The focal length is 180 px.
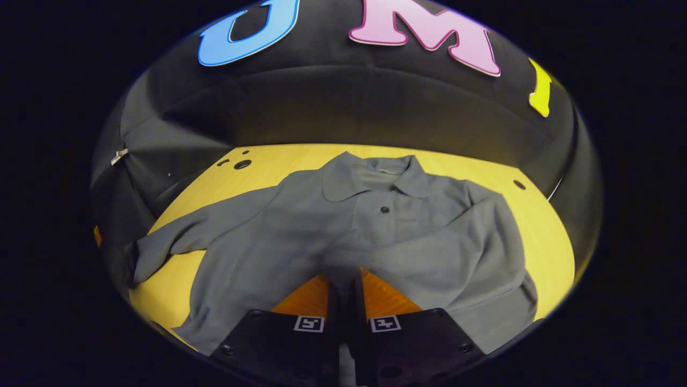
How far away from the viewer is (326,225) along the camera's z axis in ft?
0.76

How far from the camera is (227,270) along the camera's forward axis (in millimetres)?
160

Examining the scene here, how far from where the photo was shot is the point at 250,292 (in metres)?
0.14

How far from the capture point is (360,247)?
201 millimetres

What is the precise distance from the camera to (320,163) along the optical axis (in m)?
0.38

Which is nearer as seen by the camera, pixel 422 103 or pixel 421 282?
pixel 421 282

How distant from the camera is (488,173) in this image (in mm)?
375

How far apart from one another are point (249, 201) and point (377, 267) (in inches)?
9.28

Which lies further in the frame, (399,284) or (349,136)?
(349,136)

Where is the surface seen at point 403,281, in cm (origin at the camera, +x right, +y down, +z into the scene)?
(6.3, 10.0, 15.6)

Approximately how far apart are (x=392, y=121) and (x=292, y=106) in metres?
0.24

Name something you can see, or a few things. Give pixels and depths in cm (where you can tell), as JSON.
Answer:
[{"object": "yellow table", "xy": [542, 226]}, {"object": "grey collared shirt", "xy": [300, 231], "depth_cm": 22.3}]

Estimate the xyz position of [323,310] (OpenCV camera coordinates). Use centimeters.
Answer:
(-1.2, 7.4, 8.0)

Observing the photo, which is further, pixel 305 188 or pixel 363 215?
pixel 305 188

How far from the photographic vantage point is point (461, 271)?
0.16 m

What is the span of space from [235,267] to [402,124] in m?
0.47

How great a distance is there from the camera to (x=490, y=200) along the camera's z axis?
0.25 meters

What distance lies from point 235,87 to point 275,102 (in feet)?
0.43
